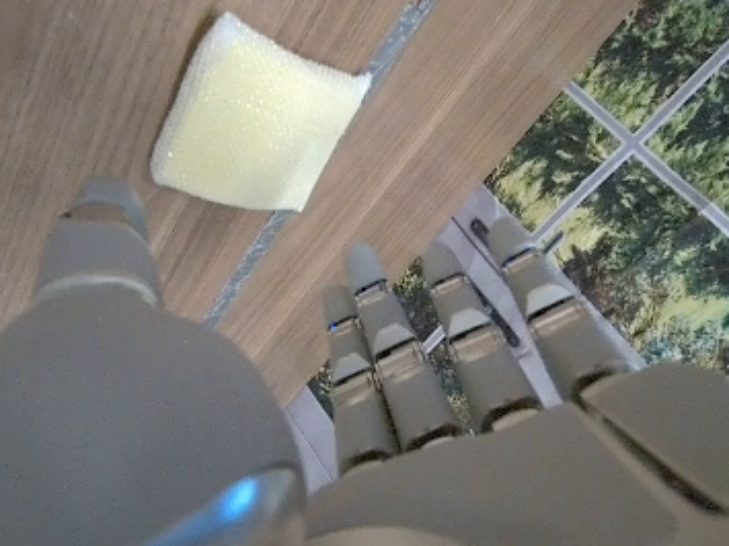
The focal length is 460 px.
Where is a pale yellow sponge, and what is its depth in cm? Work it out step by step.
Location: (265, 105)
Endpoints: (222, 202), (289, 53)
Apparent span = sqrt((289 - 222)^2 + (202 - 53)^2) = 163 px
True span: about 7.8 cm
Distance = focal length * true span / apparent span = 460 * 7.8 / 163 = 22.0 cm
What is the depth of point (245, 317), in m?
0.372
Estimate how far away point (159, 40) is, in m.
0.171
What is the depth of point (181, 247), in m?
0.261
